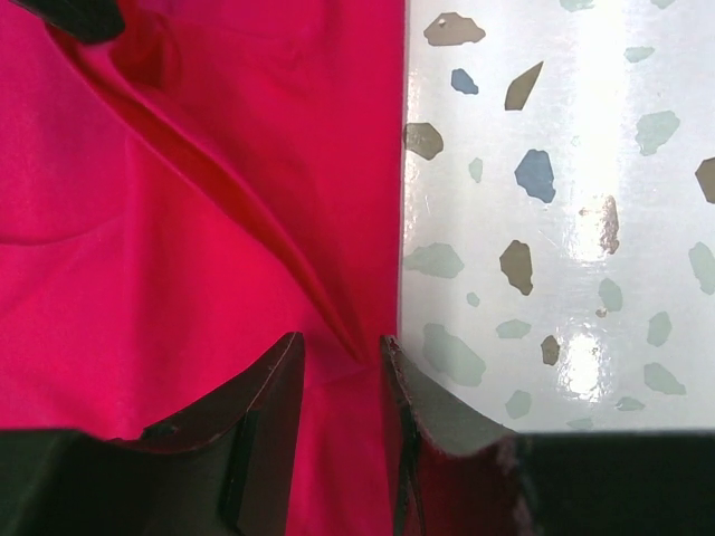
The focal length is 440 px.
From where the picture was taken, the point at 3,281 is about 0.202m away.
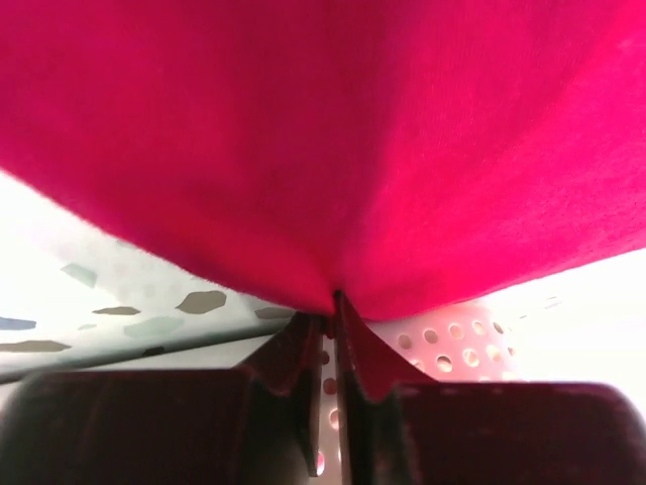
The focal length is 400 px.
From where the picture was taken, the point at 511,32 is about 0.069m away.
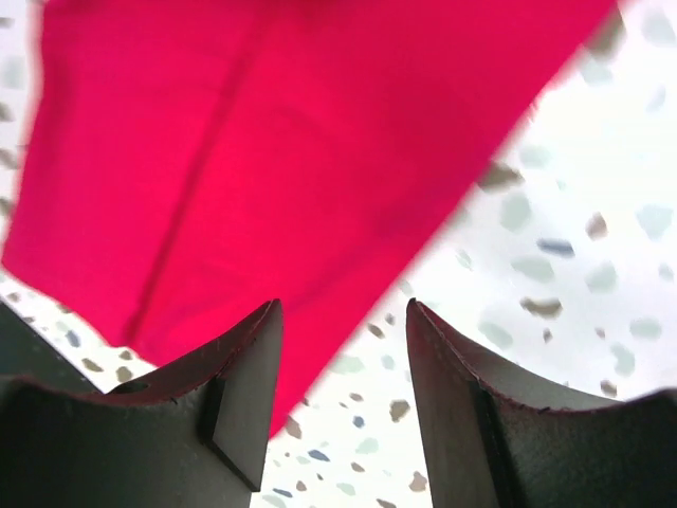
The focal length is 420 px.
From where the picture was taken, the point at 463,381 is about 0.078m away.
